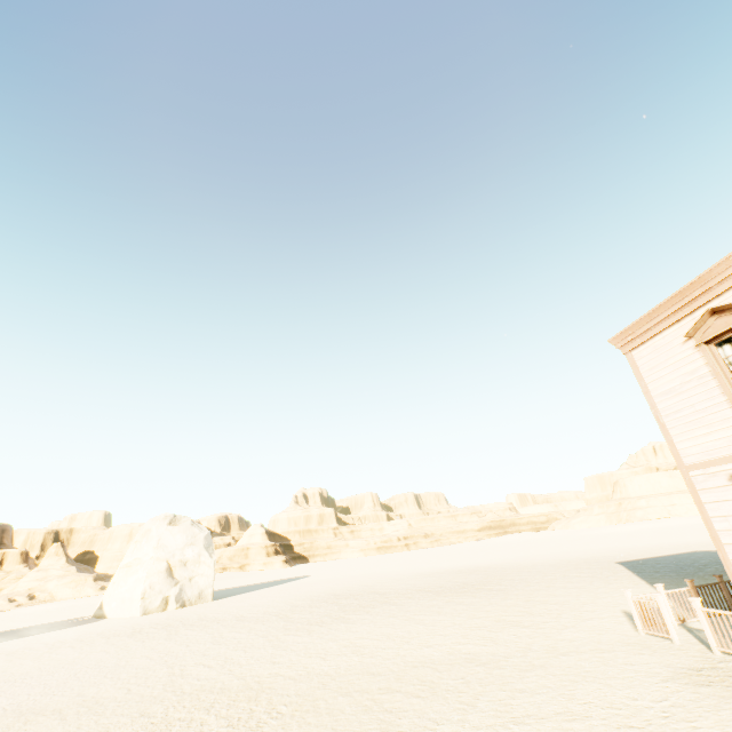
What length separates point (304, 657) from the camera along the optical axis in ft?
36.5

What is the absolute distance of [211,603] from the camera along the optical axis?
93.6ft

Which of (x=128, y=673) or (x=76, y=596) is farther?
(x=76, y=596)

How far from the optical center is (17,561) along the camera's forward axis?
68.1 meters

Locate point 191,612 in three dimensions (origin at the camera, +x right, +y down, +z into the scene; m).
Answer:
(-11.67, 16.49, 24.48)

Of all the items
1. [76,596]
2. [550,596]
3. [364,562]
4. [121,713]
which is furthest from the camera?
[364,562]

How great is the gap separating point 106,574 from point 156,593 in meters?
53.2

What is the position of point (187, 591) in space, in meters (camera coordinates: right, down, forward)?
(-14.06, 17.74, 28.75)

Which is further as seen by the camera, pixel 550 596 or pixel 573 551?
pixel 573 551

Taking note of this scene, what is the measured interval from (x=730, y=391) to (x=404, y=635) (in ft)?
37.8

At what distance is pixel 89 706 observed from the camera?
9109 millimetres

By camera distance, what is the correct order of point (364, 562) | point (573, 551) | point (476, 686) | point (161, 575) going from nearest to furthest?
point (476, 686), point (161, 575), point (573, 551), point (364, 562)

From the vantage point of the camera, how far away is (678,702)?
6.02 meters

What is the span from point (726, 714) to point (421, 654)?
6535mm

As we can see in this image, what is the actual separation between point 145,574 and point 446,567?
25523 mm

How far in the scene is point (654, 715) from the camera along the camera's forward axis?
5738mm

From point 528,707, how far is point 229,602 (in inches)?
1096

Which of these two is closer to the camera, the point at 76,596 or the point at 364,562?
the point at 76,596

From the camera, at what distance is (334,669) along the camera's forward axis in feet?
31.7

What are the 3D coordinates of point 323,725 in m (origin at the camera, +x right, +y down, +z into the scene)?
(-0.78, 6.56, 6.68)

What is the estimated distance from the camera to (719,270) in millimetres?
7199

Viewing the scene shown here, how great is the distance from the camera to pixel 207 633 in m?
16.7

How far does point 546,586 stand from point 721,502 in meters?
13.8
